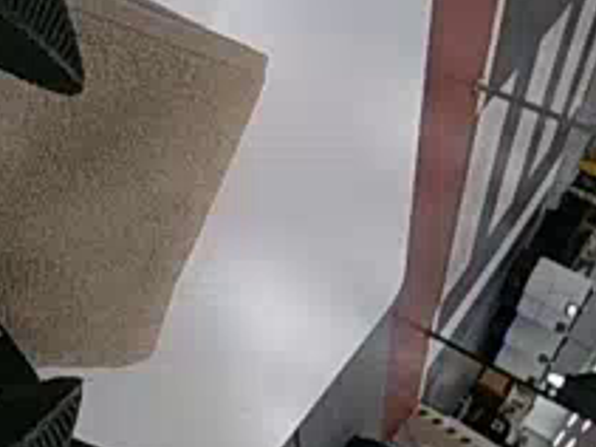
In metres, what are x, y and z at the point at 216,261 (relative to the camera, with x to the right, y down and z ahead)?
(-0.058, 0.027, 0.441)

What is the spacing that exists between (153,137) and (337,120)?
248 millimetres

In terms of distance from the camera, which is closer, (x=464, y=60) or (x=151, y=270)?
(x=151, y=270)

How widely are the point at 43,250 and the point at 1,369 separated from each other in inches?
2.24

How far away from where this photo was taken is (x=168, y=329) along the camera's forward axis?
426 mm

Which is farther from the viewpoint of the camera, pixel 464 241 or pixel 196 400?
pixel 464 241

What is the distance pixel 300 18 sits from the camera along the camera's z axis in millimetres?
393

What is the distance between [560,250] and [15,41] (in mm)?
8585

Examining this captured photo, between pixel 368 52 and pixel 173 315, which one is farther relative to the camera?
pixel 368 52

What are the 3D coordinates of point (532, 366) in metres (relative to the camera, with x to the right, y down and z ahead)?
(3.124, 1.900, 7.987)

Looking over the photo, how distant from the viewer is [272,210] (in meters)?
0.475

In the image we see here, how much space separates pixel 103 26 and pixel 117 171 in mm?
62

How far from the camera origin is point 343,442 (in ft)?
14.674

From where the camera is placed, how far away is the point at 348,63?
46.8 centimetres

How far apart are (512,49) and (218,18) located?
360.6 centimetres

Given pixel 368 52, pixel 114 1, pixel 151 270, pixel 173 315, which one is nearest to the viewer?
pixel 114 1

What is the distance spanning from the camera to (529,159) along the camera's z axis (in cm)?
545.6

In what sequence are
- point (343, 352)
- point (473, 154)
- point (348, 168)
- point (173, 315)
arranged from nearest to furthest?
point (173, 315), point (348, 168), point (343, 352), point (473, 154)

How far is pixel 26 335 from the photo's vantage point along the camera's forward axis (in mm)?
281

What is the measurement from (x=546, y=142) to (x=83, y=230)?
6.040m

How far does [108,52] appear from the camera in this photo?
0.240 meters

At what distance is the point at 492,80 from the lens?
11.694 feet

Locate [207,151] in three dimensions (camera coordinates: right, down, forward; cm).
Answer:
(-4.2, -3.4, 29.2)
